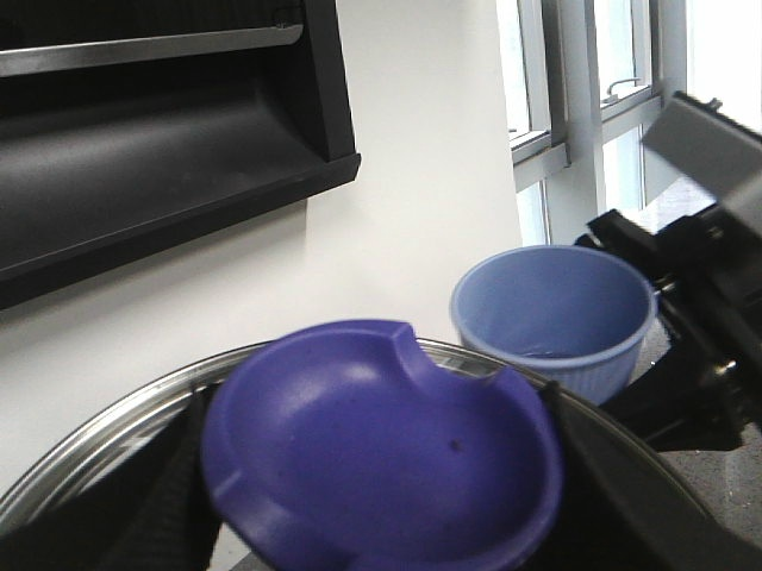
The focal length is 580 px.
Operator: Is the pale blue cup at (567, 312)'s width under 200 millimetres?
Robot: yes
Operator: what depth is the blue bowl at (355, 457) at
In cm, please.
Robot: 9.5 centimetres from the camera.
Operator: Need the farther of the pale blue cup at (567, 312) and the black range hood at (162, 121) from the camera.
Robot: Probably the black range hood.
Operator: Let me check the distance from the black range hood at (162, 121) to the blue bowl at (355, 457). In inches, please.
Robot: 14.8 inches or so.
